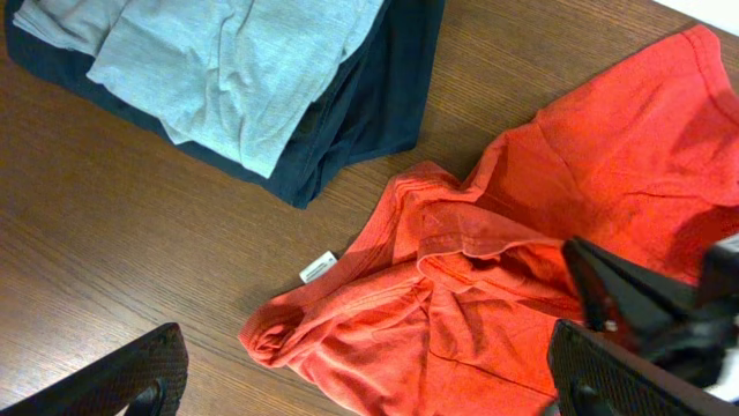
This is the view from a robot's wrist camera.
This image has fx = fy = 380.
**Question:** In the direction the gripper is pointing, how far off is the small white label @ <318, 268>, in centimetres? Use a full sentence.
**Answer:** For the fingertips to be even with the small white label @ <318, 268>, the arm must advance 18.9 centimetres.

**Question:** What's the left-right separation from the fingertips to the small white label @ <318, 268>, in centimetres? Use a full sentence.
**Answer:** Compared with the fingertips, the small white label @ <318, 268> sits off to the side by 4.5 centimetres to the left.

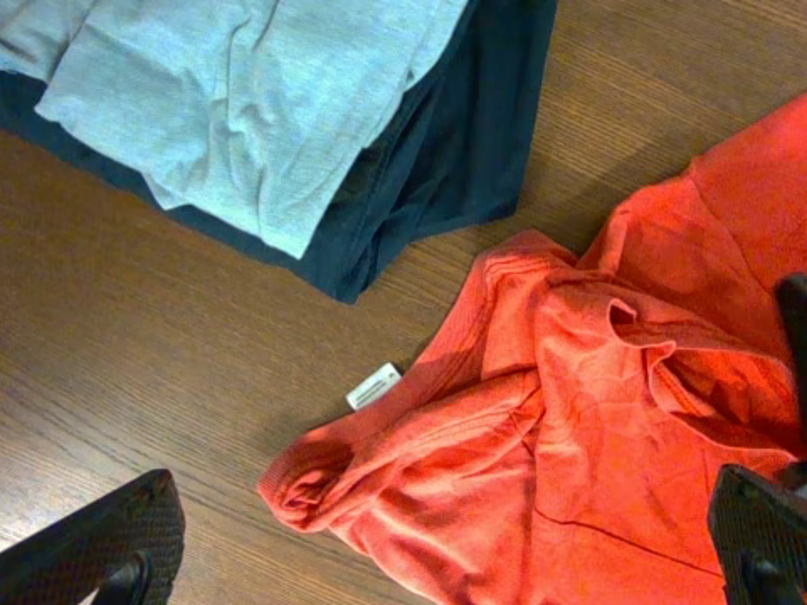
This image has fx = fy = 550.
**Question:** In the direction the gripper is pointing, how far off is the grey cloth @ <247, 84>, in centimetres? Use a full sentence.
**Answer:** For the fingertips to be even with the grey cloth @ <247, 84>, the arm must advance 18.4 centimetres.

**Question:** What's the left-right separation from the fingertips to the grey cloth @ <247, 84>, in centimetres? Use a full sentence.
**Answer:** Compared with the fingertips, the grey cloth @ <247, 84> sits off to the side by 8.8 centimetres to the left.

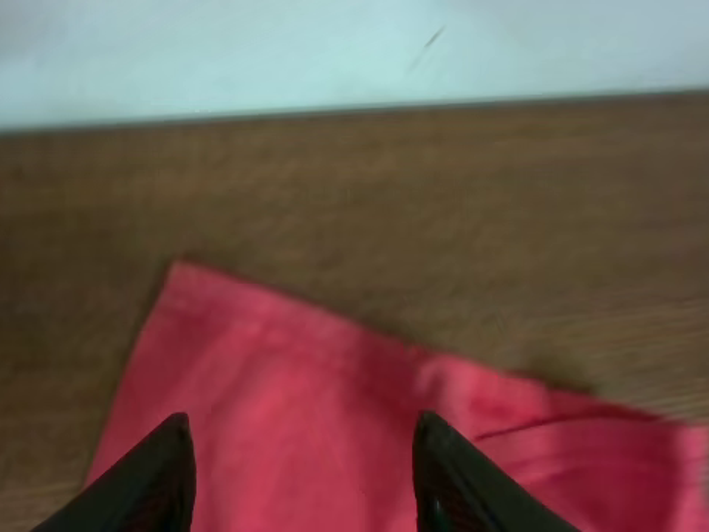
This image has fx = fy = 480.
**Question:** In the direction the gripper is pointing, how far off is the red sleeve @ <321, 399>, in centimetres? Use a full sentence.
**Answer:** For the fingertips to be even with the red sleeve @ <321, 399>, the arm must advance 4.5 centimetres.

**Question:** What's the left-right separation from the fingertips to the red sleeve @ <321, 399>, in centimetres? Use a full sentence.
**Answer:** Compared with the fingertips, the red sleeve @ <321, 399> sits off to the side by 0.5 centimetres to the right.

